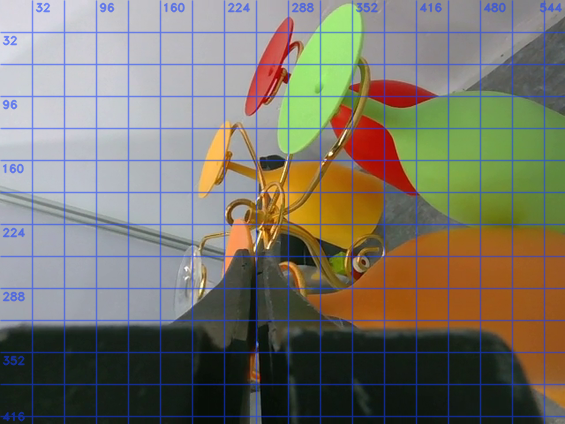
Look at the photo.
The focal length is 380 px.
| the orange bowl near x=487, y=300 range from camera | 7.0 inches |
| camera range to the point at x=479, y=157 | 8.1 inches |
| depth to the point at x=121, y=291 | 38.9 inches |
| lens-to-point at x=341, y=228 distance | 14.7 inches |
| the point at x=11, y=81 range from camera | 24.7 inches |
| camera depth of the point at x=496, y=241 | 7.7 inches |
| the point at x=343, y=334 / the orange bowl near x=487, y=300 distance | 6.7 inches |
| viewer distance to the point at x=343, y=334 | 1.4 inches |
